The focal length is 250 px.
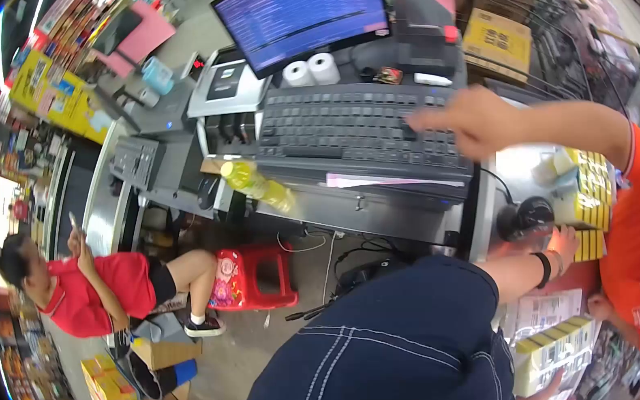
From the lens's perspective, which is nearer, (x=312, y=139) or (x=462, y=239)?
(x=312, y=139)

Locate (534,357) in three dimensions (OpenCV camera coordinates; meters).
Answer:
(0.349, 0.266, 0.230)

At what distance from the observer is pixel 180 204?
2.409 ft

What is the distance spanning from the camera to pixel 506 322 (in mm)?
432

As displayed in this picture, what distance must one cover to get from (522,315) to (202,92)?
3.314ft

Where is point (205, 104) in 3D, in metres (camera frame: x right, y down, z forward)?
(-0.299, -0.245, 0.562)

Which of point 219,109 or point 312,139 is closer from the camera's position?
point 312,139

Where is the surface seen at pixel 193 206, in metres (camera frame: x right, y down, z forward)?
(-0.406, 0.022, 0.729)

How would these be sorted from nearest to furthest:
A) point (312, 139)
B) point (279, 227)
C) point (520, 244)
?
point (312, 139) < point (520, 244) < point (279, 227)

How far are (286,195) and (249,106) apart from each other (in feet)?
0.866

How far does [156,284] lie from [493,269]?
1812mm

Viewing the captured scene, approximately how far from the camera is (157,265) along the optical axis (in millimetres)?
1348

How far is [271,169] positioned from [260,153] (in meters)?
0.042

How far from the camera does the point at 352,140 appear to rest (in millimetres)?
405

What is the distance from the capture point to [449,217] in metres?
0.512

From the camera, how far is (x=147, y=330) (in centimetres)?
102.5

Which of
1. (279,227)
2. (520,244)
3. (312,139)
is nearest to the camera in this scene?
(312,139)

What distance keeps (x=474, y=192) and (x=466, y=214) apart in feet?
0.214

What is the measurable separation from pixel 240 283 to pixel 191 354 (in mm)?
1076

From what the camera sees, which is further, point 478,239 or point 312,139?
point 478,239

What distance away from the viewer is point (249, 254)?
1312 mm

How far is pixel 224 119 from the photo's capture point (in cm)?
58.9

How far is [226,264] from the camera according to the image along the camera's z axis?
1.076 meters
